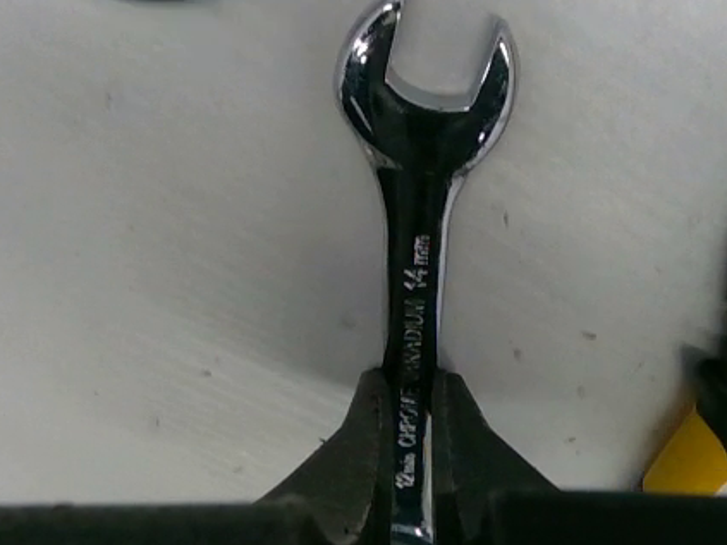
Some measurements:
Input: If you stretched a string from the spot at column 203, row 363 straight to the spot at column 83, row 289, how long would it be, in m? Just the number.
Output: 0.029
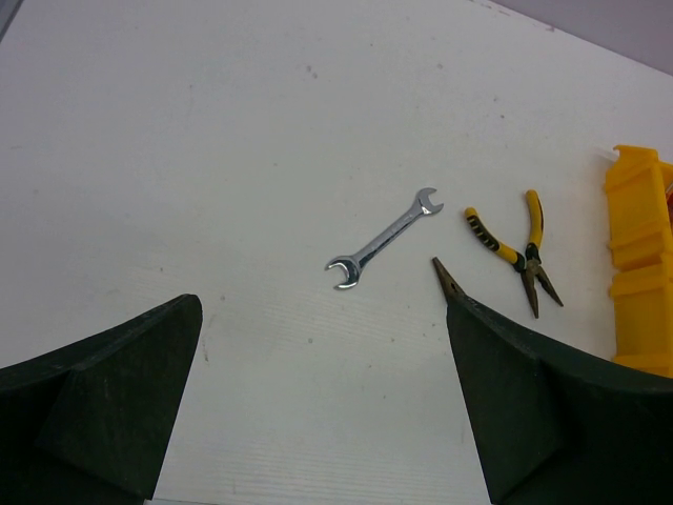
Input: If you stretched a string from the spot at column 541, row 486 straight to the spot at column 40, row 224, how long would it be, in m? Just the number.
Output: 0.419
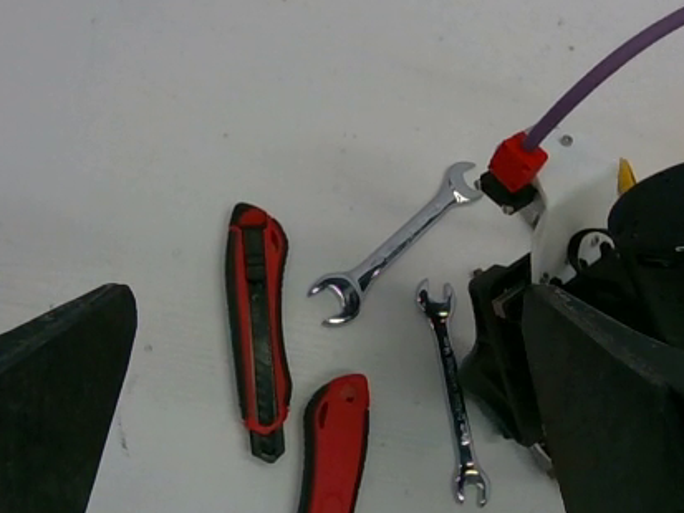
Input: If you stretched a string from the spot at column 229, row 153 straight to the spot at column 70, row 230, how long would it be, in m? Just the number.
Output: 0.114
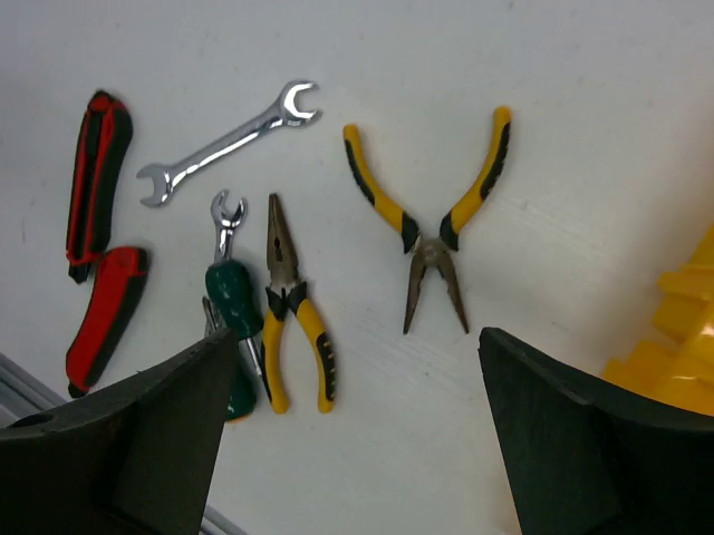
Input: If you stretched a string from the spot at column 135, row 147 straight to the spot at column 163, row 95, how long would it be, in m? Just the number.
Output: 0.049
